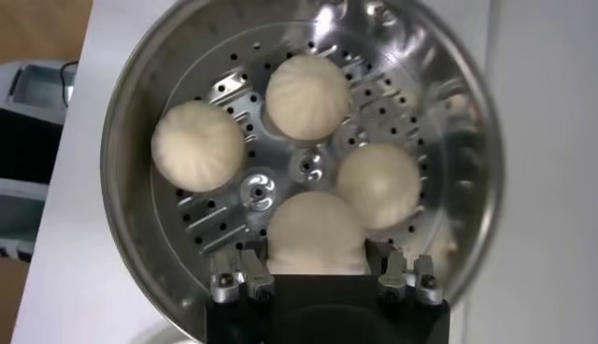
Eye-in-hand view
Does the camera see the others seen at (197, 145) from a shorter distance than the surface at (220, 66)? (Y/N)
Y

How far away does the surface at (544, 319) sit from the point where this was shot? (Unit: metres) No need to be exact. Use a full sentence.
The surface at (544, 319) has a depth from the camera of 0.39 metres.

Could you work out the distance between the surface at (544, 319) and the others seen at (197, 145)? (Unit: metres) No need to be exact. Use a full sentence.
In the real scene, the surface at (544, 319) and the others seen at (197, 145) are separated by 0.47 metres, point to point.

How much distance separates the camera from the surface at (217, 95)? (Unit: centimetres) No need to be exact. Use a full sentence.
The camera sees the surface at (217, 95) at a depth of 29 centimetres.

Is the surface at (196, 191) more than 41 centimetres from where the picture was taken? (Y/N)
N

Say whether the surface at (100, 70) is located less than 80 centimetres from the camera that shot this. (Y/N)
Y

